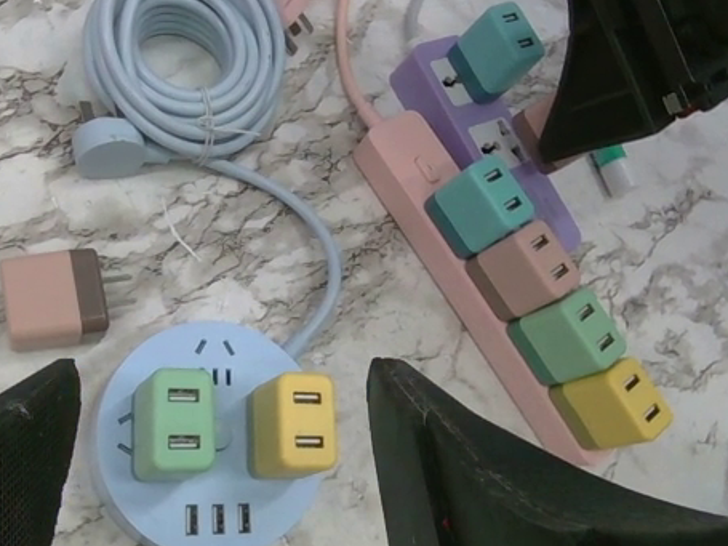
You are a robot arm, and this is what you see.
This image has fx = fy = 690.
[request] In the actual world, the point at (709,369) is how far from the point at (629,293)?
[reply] About 7.6 cm.
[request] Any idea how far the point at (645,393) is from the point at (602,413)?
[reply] About 2.3 cm.
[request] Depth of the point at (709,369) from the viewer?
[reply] About 51.2 cm.
